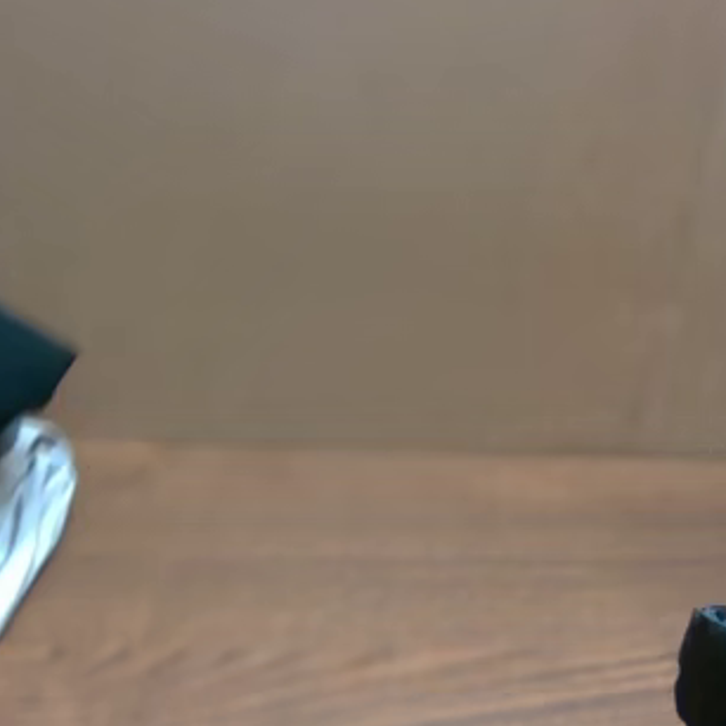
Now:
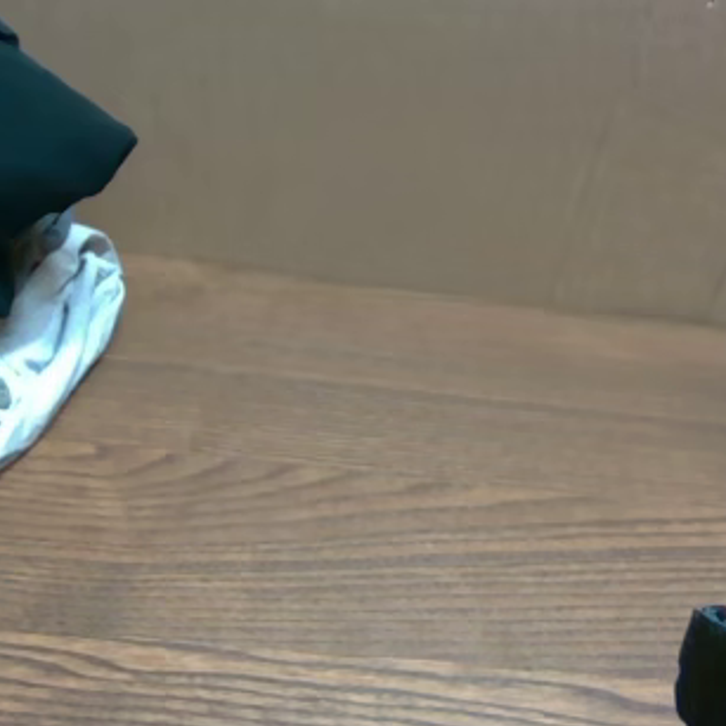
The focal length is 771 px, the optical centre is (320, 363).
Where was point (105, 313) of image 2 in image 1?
[56, 507]
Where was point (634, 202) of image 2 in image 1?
[546, 351]
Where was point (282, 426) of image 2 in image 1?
[231, 608]
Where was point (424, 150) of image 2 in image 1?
[348, 322]
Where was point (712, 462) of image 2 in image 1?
[642, 599]
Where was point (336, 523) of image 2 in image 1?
[286, 707]
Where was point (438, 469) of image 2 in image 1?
[382, 637]
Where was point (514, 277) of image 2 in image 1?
[445, 428]
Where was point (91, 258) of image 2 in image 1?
[39, 457]
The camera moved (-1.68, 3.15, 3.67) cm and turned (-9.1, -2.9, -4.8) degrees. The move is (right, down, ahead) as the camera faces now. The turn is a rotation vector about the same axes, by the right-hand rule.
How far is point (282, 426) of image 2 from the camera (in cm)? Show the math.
Match in image 1: (231, 608)
Lens distortion: small
With the camera's turn undone = (231, 608) rotated by (9.1, 2.9, 4.8) degrees = (258, 472)
Shift in y = 472 − 426 = 46 px
Pixels from centre = 472 − 363 = 109 px
Depth = (focal length × move down − pixels from centre × move ahead) ÷ shift = (771 × 3.15 − 109 × 3.67) ÷ 46 = (2428.65 − 400.03) ÷ 46 = 2028.62 ÷ 46 = 44.1 cm
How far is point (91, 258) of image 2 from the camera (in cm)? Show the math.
Match in image 1: (39, 457)
Lens distortion: small
With the camera's turn undone = (39, 457) rotated by (9.1, 2.9, 4.8) degrees = (82, 312)
Shift in y = 312 − 258 = 54 px
Pixels from centre = 312 − 363 = -51 px
Depth = (focal length × move down − pixels from centre × move ahead) ÷ shift = (771 × 3.15 − (-51) × 3.67) ÷ 54 = (2428.65 − (-187.17)) ÷ 54 = 2615.82 ÷ 54 = 48.4 cm
